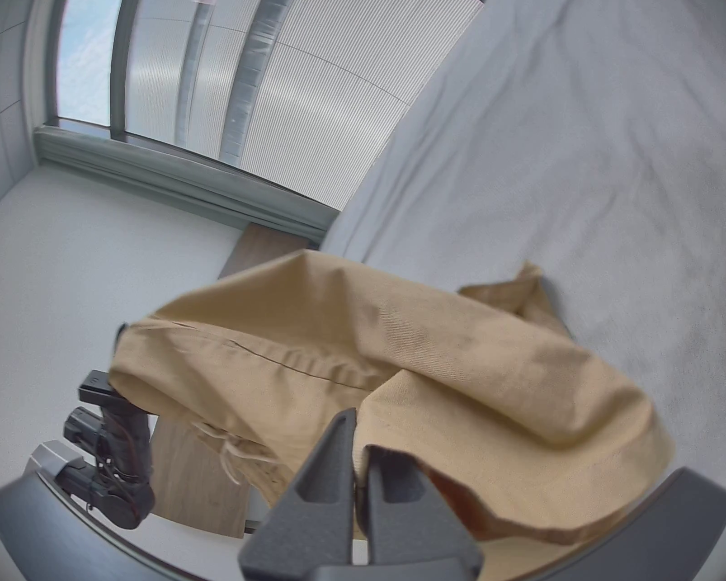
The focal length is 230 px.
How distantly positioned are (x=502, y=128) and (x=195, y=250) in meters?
1.434

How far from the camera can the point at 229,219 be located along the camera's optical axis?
4.250 ft

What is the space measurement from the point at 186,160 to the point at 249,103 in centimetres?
47.2

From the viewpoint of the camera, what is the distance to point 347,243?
85.3 cm

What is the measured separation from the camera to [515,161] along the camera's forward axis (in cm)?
24.4

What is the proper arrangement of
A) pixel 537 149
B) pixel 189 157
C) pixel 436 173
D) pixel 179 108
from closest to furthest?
pixel 537 149 < pixel 436 173 < pixel 179 108 < pixel 189 157

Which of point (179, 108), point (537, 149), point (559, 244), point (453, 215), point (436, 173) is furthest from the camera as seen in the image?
point (179, 108)

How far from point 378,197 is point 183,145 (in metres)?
1.320

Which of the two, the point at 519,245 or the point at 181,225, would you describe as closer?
the point at 519,245

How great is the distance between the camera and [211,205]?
3.898ft

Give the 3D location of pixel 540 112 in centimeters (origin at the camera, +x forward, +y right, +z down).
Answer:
(21.1, 23.1, -22.9)

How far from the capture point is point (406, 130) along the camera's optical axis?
70.3 cm

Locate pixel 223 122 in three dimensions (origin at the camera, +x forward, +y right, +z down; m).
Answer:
(0.979, -0.753, -0.910)

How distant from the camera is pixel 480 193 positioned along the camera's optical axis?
0.964 feet

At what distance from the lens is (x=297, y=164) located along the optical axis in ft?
3.900

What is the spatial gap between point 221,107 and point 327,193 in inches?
30.57

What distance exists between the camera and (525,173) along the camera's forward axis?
0.739 feet

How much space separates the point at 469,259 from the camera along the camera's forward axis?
0.283 m

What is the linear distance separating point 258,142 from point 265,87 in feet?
0.987

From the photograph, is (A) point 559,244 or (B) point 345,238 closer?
(A) point 559,244

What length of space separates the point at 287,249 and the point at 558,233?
52.80 inches

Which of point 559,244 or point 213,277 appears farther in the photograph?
point 213,277

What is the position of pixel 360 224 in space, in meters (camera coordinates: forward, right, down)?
(0.788, -0.008, -0.225)
